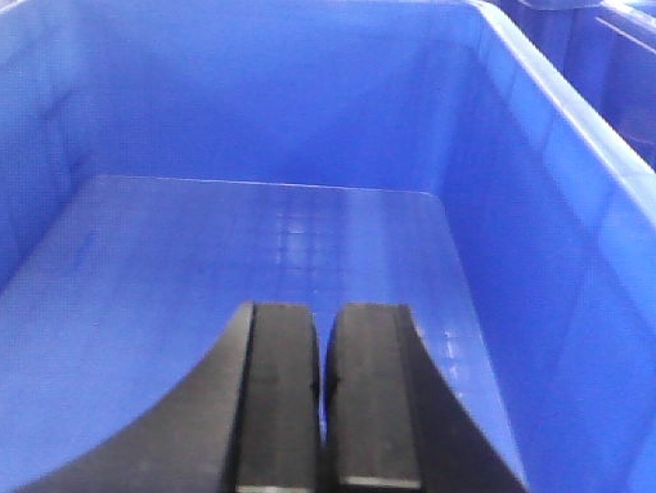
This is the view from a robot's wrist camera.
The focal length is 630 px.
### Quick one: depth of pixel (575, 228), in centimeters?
around 26.8 cm

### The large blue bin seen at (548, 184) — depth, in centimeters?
around 29.7 cm

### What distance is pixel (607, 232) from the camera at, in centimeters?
around 24.1 cm

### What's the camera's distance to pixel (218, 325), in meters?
around 0.386 m

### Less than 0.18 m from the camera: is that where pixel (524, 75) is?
no

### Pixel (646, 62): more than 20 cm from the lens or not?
yes

